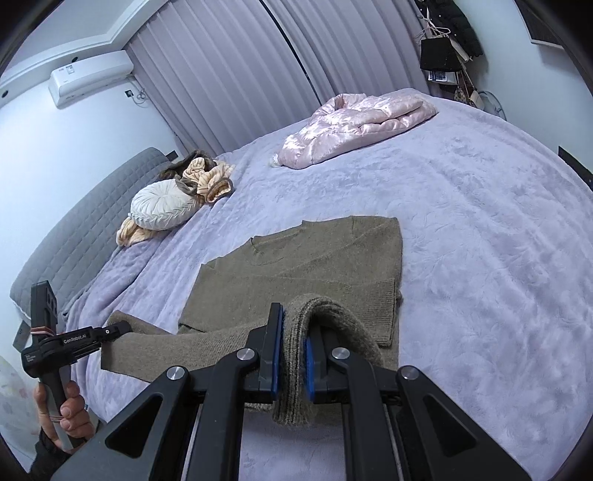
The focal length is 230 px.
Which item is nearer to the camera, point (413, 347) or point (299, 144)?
point (413, 347)

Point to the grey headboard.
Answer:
(85,229)

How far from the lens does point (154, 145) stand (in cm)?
173.9

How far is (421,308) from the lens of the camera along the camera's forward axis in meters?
0.23

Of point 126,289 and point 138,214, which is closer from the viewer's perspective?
point 126,289

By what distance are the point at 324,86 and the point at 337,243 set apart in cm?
161.8

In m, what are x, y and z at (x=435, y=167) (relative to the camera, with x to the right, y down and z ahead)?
(0.306, -0.181, 0.387)

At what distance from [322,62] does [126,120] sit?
177.2cm

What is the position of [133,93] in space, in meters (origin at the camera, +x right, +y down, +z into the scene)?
(-1.582, -1.623, 1.456)

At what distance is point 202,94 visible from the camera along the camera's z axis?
1.57m

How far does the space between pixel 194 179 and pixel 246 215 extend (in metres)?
0.53

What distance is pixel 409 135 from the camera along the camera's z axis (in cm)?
55.1

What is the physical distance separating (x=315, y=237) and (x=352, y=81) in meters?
1.60

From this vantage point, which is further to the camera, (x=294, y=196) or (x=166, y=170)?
(x=166, y=170)

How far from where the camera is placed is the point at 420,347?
19.9 cm

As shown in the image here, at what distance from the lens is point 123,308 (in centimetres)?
61.8

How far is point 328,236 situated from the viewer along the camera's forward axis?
1.317ft

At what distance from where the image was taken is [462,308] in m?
0.20
